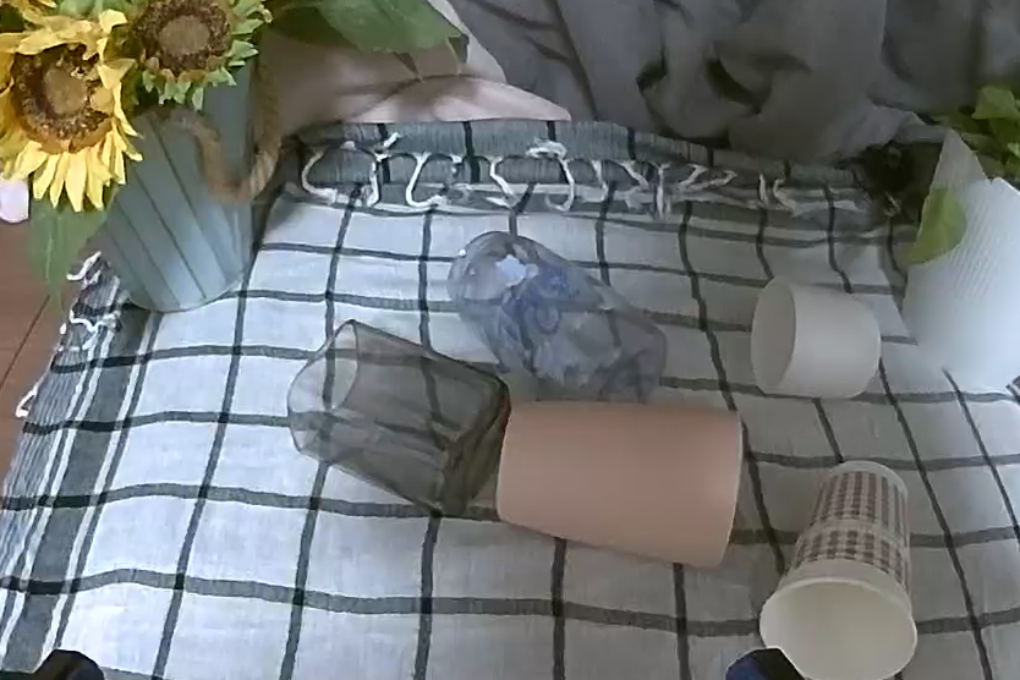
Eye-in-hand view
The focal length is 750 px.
Question: Which side of the photo is the ribbed blue pot seen at (175, 243) on, left or right?
A. right B. left
Answer: B

Question: Mirror this picture across its vertical midline: is the white pot seen at (990, 305) now right or left of centre?
A. left B. right
Answer: A

Question: If the image were rotated 90 degrees counterclockwise, would the tan paper cup seen at (623, 476) be below or above the small white cup seen at (840, 608)?
A. above B. below
Answer: B

Question: Would the small white cup seen at (840, 608) have to shift left in the image to move horizontally toward the tan paper cup seen at (623, 476)?
A. yes B. no
Answer: A

